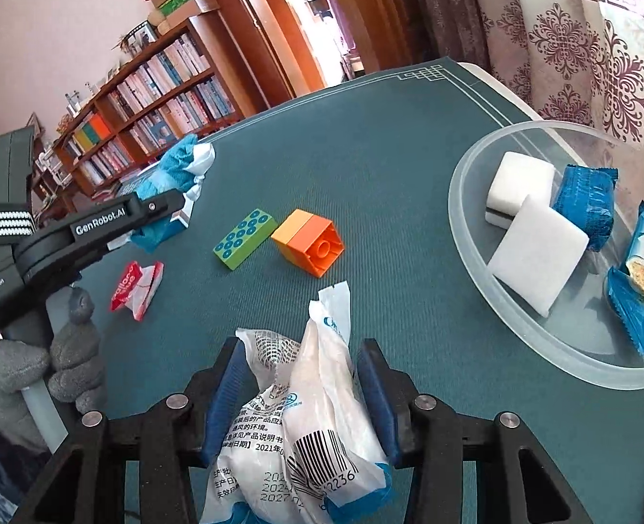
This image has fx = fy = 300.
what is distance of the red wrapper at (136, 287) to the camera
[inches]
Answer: 10.2
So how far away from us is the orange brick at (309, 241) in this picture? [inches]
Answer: 7.9
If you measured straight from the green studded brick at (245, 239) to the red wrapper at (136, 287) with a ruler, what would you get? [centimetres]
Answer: 12.9
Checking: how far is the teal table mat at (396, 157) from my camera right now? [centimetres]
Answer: 28.0
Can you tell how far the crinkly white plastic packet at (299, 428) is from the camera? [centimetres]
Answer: 7.9
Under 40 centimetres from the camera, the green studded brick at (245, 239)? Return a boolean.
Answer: true
